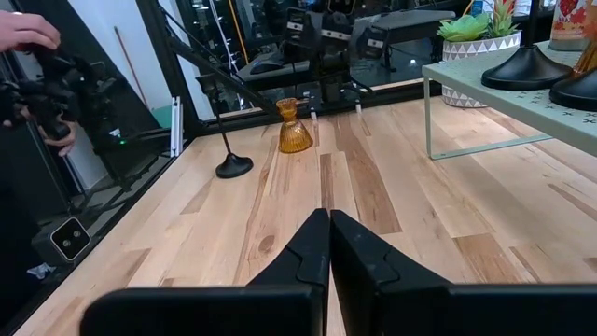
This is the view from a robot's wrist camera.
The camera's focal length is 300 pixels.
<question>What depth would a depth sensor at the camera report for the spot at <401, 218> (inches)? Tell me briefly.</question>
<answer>It's 14.0 inches away.</answer>
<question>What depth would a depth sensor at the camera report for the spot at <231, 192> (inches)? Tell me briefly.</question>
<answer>It's 19.2 inches away.</answer>
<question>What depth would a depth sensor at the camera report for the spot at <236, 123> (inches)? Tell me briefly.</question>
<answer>It's 30.8 inches away.</answer>
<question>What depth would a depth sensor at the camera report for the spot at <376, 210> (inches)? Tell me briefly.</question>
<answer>It's 14.9 inches away.</answer>
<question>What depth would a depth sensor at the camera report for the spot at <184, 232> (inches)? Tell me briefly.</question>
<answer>It's 16.3 inches away.</answer>
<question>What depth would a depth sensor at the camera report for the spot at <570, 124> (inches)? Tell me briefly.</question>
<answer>It's 7.6 inches away.</answer>
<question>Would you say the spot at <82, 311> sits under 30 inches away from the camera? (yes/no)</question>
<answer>yes</answer>
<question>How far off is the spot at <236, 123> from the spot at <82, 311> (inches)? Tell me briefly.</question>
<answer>Looks like 21.2 inches.</answer>
